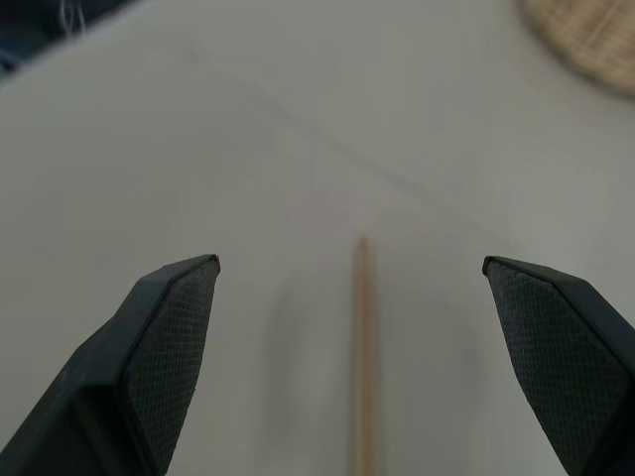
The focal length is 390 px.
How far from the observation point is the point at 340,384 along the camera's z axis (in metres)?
0.18

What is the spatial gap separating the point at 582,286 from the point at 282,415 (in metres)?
0.13

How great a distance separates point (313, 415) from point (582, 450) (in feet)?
0.39

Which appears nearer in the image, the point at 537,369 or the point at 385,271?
the point at 537,369

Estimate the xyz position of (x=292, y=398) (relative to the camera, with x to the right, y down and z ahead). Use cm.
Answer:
(-1.1, 6.8, 16.9)

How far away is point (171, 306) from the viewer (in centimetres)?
7.3

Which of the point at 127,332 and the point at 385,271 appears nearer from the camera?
the point at 127,332

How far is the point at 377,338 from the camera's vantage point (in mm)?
188

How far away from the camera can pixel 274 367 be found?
17.3 centimetres

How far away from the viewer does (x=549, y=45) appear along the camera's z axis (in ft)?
1.12

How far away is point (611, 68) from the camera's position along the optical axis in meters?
0.32

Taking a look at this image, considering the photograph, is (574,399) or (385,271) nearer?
(574,399)

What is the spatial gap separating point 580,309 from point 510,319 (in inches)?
0.99

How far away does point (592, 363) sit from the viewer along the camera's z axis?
0.06 m

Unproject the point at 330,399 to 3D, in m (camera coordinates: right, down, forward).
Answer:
(0.006, 0.070, 0.173)

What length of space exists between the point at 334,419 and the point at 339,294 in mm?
58

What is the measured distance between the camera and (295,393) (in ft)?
0.56

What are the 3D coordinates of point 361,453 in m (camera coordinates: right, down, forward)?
(0.018, 0.089, 0.162)

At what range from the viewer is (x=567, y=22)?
323 mm

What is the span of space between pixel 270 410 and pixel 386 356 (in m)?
0.06

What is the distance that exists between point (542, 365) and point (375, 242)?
0.14 metres
